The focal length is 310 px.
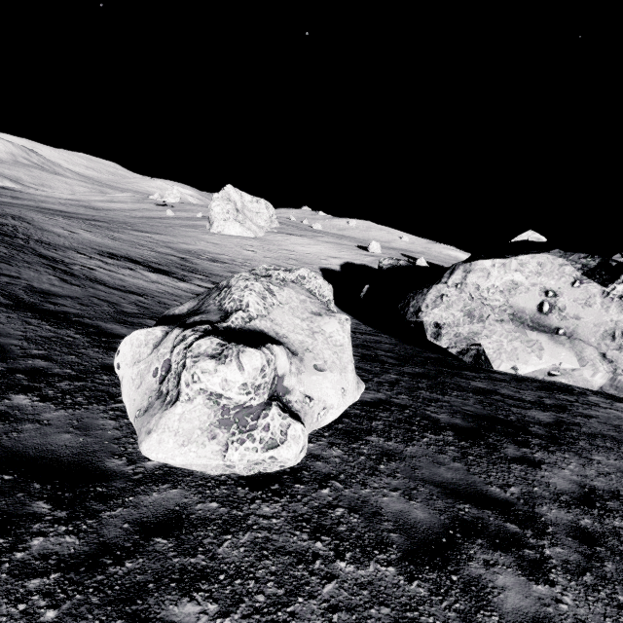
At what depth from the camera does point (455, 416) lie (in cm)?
813

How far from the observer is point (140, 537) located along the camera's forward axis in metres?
3.02

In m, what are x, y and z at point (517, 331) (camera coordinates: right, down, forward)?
(8.36, 0.81, 12.66)

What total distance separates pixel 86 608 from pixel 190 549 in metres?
0.85

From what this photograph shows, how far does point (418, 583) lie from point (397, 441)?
9.73ft

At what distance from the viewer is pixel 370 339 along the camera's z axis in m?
16.5

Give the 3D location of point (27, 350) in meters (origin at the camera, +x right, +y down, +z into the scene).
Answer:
(-5.52, 0.77, 6.05)

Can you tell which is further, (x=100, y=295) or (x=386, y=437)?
(x=100, y=295)

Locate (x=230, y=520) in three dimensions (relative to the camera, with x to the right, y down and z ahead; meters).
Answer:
(-0.91, 2.33, 3.47)

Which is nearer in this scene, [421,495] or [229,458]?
[229,458]

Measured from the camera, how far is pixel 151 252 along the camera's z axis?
86.3 feet

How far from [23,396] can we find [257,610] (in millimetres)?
4540

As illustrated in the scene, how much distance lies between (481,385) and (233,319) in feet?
33.6

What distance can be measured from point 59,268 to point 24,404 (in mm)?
12717

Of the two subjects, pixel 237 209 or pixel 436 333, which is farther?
pixel 237 209

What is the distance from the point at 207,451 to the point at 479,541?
367 centimetres

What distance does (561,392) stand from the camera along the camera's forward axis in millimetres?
12547

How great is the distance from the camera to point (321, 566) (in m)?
3.21

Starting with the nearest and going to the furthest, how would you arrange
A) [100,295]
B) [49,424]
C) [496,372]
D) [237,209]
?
1. [49,424]
2. [100,295]
3. [496,372]
4. [237,209]

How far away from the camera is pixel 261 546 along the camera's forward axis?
10.7 ft

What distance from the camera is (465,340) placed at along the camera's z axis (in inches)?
516

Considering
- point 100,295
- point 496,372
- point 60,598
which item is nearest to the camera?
point 60,598

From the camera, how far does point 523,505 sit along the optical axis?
197 inches
